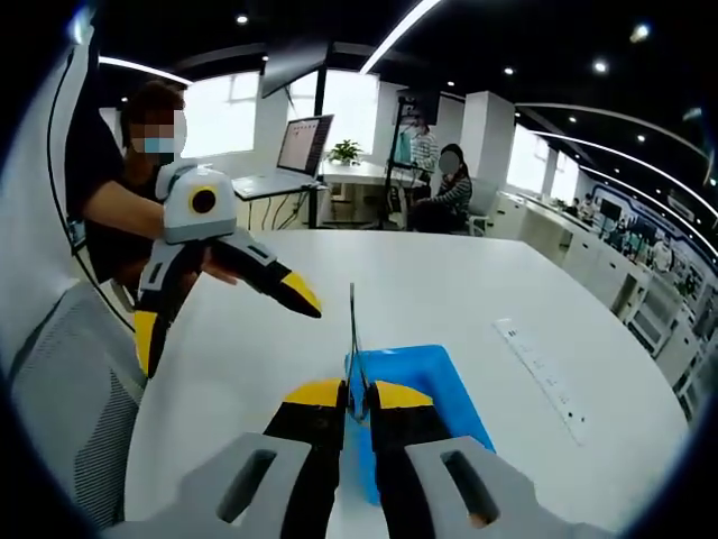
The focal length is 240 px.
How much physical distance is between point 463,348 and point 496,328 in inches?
4.01

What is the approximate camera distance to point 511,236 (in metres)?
2.61

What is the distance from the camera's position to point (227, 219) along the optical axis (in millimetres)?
198

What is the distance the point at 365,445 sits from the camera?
19.3 centimetres

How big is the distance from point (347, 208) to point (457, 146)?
71.30 inches

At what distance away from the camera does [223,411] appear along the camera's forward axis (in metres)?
0.20

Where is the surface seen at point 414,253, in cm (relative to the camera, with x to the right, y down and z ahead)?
(14.4, -5.5, 61.9)

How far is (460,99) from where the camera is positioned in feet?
11.41

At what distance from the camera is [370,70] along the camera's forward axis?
311.0cm

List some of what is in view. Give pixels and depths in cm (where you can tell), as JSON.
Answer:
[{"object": "mesh chair", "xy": [66, 416]}, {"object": "tweezers", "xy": [355, 332]}, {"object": "container", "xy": [433, 387], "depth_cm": 25.9}]

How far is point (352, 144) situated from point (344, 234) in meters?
2.75

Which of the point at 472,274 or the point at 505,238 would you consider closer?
the point at 472,274

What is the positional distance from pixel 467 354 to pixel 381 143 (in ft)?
14.40

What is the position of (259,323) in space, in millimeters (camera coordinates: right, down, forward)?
(-155, 77, 336)

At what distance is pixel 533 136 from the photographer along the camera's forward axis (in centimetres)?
356.6

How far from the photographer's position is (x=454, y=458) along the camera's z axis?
0.05m

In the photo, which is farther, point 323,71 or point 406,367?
point 323,71

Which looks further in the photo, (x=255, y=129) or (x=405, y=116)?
(x=255, y=129)
